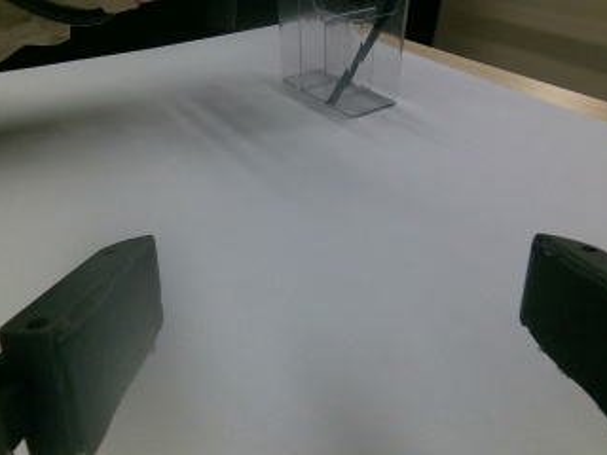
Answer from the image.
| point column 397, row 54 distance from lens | 14.4 inches. |
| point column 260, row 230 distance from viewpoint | 10.2 inches. |
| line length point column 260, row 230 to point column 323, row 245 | 1.6 inches. |
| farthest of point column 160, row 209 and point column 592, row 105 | Point column 592, row 105. |
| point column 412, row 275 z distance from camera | 8.8 inches. |
